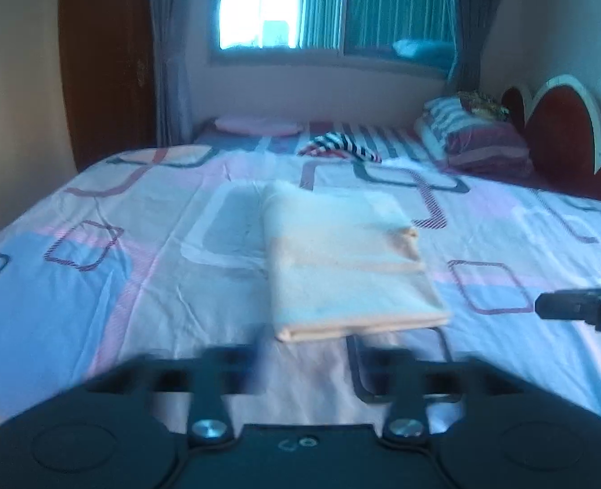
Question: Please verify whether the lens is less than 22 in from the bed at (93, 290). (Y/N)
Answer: Y

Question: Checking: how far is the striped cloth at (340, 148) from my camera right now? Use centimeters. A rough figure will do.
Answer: roughly 116 cm

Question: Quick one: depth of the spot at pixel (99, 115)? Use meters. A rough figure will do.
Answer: roughly 2.05 m

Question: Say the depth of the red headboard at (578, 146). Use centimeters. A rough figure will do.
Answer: roughly 118 cm

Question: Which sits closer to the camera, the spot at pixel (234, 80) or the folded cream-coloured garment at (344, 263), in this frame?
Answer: the folded cream-coloured garment at (344, 263)

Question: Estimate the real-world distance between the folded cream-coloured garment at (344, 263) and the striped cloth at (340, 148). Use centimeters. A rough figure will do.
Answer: roughly 88 cm

